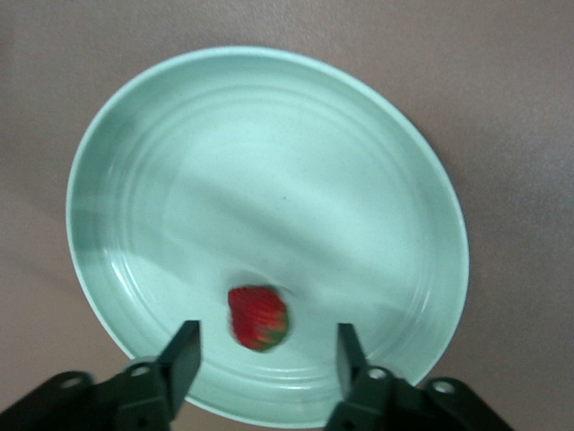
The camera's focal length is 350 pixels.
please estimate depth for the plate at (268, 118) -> 16.3 centimetres
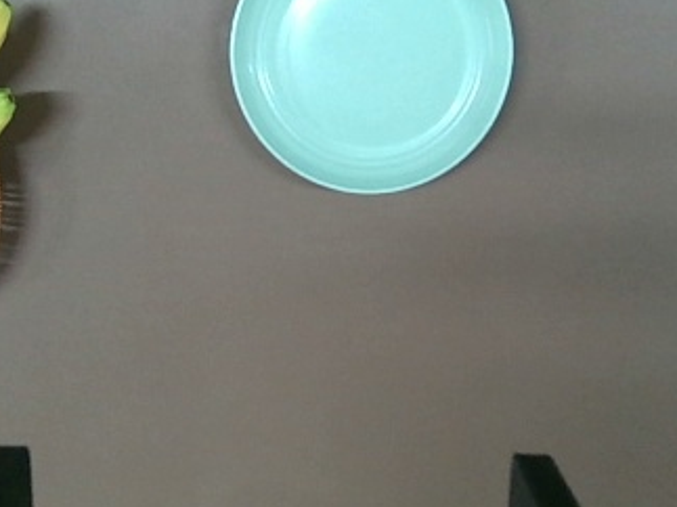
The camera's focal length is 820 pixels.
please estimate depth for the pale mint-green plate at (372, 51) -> 58.3 centimetres
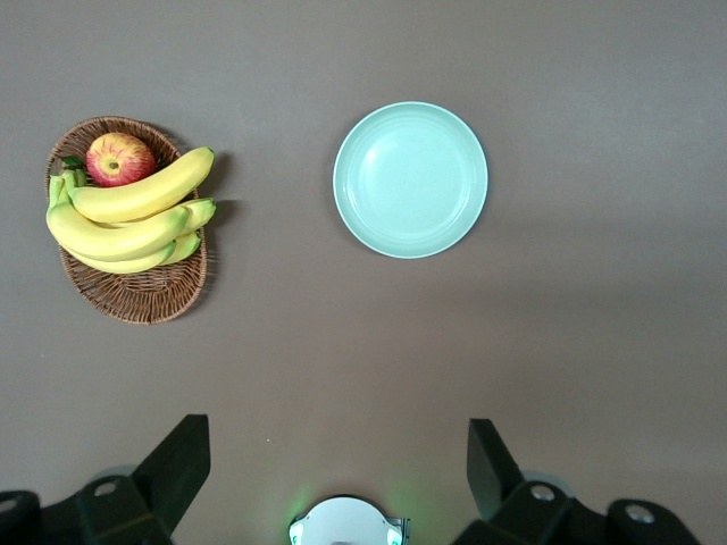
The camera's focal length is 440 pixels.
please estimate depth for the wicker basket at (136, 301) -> 63.3 centimetres
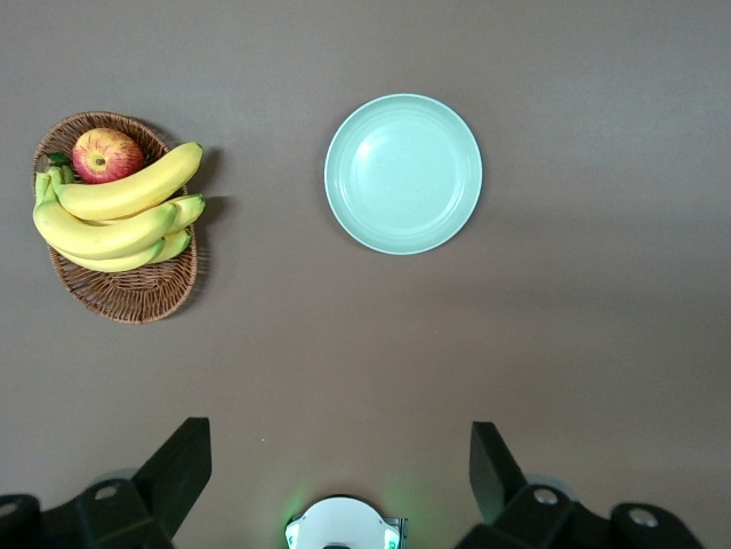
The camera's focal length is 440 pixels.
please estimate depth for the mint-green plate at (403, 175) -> 57.9 centimetres
